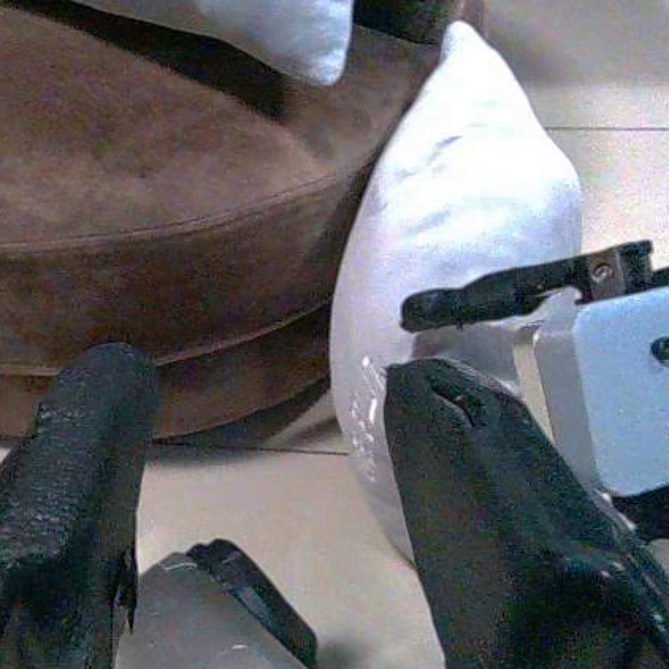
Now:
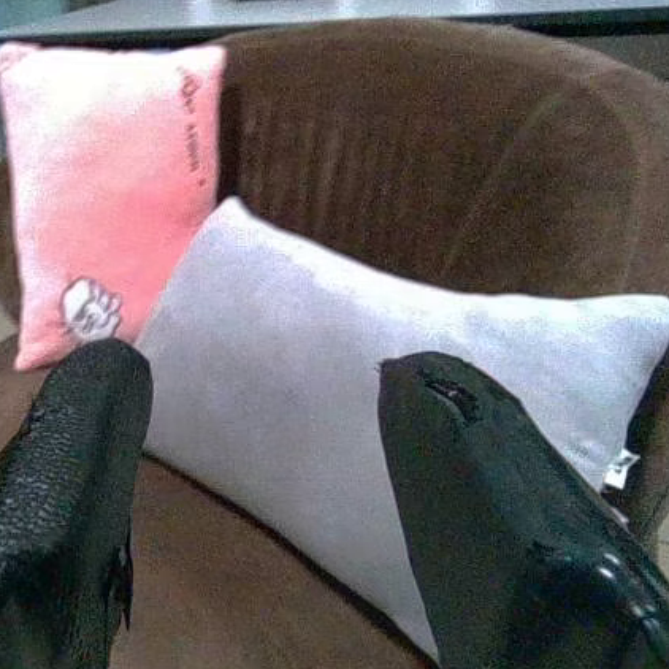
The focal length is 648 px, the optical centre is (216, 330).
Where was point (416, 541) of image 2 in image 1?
on the gripper
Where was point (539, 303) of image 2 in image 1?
out of view
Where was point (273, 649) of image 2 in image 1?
[61, 108]
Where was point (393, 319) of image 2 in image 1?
out of view
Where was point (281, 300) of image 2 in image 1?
out of view
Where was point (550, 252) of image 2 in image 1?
out of view
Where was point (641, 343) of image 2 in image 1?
out of view
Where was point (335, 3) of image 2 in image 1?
out of view
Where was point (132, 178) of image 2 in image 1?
out of view
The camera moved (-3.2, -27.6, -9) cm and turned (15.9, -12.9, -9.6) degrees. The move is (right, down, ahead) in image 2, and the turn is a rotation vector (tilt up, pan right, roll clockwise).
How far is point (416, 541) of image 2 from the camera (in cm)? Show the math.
In image 1: it moves with the camera, so can't triangulate
Estimated depth ≈ 8.8 cm
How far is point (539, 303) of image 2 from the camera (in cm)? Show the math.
In image 1: out of view, so can't triangulate
Estimated depth ≈ 45.1 cm
